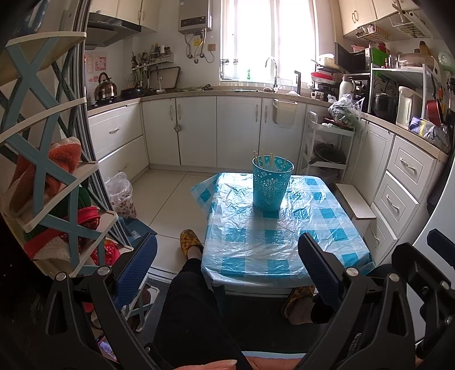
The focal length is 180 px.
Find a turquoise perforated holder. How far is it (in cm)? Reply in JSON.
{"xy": [271, 185], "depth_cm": 53.5}
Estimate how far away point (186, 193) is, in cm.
146.4
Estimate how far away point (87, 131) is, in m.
0.47
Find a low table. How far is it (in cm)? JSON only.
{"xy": [284, 241], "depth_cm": 47.4}
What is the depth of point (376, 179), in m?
0.81
